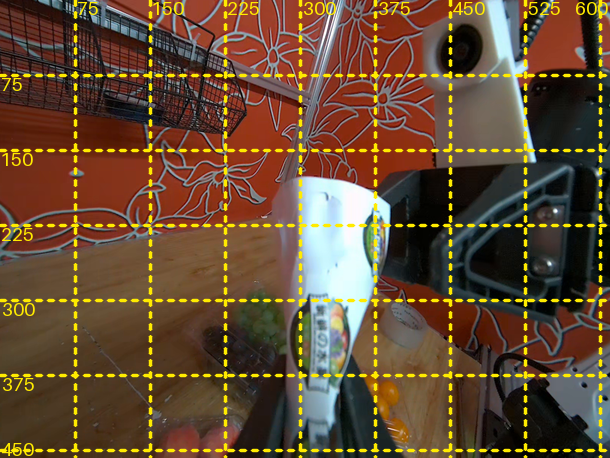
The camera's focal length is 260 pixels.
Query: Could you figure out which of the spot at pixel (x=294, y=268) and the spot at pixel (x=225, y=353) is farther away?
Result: The spot at pixel (x=225, y=353).
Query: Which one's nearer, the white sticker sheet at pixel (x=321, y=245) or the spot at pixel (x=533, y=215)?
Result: The white sticker sheet at pixel (x=321, y=245).
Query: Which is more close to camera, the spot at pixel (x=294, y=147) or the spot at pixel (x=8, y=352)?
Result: The spot at pixel (x=8, y=352).
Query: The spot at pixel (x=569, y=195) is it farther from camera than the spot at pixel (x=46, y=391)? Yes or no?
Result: No.
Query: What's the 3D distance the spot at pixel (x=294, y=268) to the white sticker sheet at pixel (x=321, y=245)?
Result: Around 1.0 cm.
